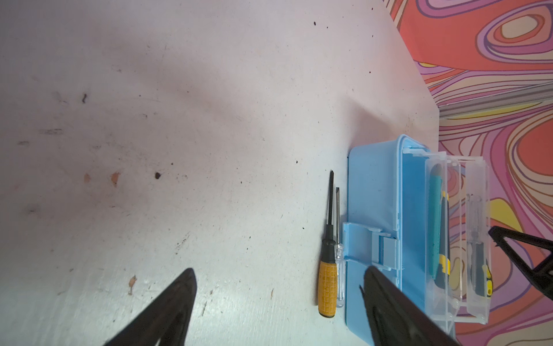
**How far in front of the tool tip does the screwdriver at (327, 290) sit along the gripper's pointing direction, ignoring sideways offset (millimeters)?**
81

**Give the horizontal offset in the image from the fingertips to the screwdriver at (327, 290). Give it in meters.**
right: 0.059

